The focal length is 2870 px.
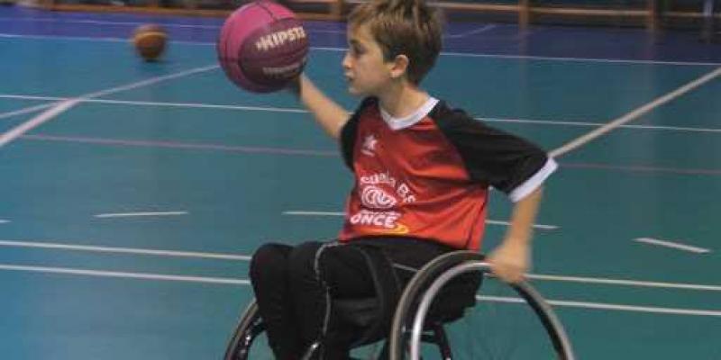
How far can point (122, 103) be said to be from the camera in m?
19.3

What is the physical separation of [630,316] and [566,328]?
15.9 inches

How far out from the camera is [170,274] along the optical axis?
1048 centimetres

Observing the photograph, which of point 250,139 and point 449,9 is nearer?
point 250,139

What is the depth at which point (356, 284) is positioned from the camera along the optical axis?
617 cm

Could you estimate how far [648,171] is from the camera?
1498 cm

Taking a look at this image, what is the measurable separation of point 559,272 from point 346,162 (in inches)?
151

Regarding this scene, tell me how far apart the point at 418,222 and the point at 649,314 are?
3249mm

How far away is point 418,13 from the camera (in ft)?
21.2

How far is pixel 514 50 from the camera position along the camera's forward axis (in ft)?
88.0

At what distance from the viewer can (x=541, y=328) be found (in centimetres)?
896

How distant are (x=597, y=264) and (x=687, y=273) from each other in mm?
424

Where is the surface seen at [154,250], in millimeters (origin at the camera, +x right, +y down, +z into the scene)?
(-807, 277, 11234)

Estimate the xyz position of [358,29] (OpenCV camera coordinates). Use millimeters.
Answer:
(-5, -342, 6500)

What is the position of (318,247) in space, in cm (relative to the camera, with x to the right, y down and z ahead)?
(-9, 15, 629)

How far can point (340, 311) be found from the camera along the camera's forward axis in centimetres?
620

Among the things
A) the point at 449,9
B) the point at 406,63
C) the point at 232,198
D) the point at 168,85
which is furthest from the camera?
the point at 449,9

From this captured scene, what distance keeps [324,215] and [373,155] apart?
19.5 feet

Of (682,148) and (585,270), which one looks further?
(682,148)

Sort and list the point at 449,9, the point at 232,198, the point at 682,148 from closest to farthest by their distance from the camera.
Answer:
the point at 232,198 → the point at 682,148 → the point at 449,9

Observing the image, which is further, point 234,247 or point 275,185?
point 275,185

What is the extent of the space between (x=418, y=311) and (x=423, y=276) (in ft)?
0.63

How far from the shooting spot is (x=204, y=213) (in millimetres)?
12625
